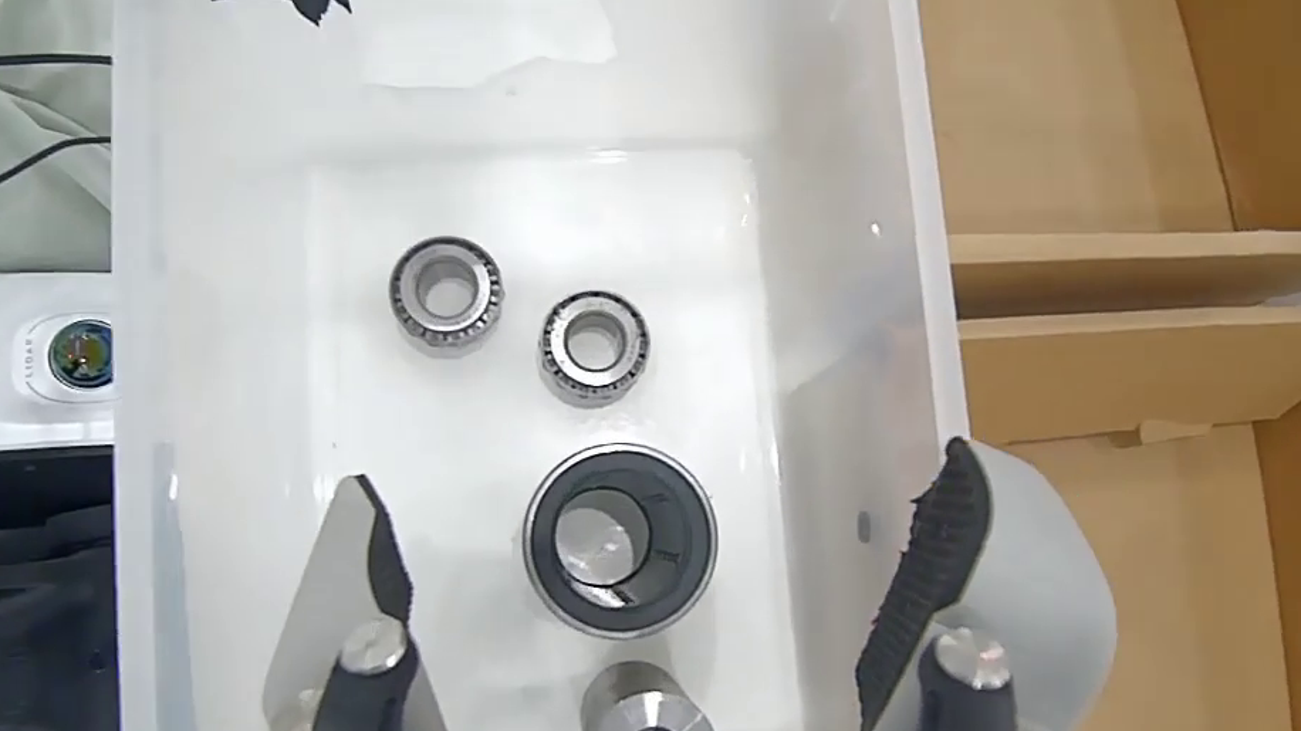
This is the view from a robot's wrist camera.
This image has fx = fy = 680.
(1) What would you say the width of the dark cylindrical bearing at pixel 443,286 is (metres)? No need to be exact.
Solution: Close to 0.04 m.
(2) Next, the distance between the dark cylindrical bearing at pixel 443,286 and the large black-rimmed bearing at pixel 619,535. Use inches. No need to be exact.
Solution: Around 4 in.
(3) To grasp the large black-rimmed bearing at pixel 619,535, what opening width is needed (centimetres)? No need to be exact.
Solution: The large black-rimmed bearing at pixel 619,535: about 5 cm.
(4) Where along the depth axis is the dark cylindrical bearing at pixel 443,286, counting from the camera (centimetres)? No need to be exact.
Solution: Somewhere near 24 cm.
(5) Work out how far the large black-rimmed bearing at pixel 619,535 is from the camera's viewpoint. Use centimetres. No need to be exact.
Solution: Its depth is about 24 cm.
